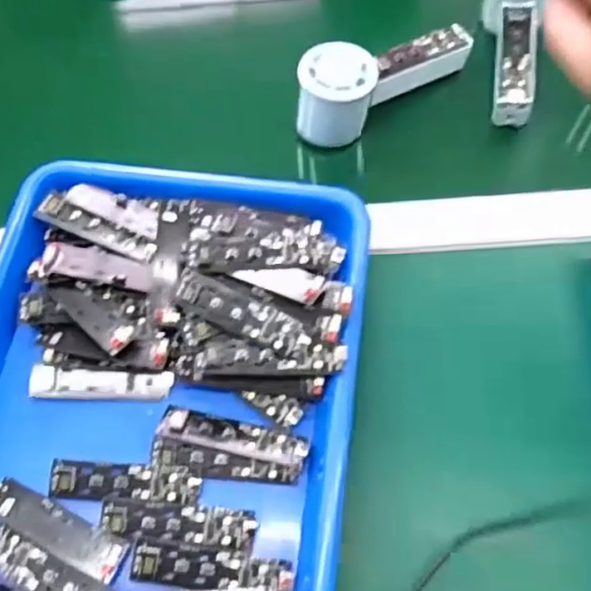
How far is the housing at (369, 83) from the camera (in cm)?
51.8
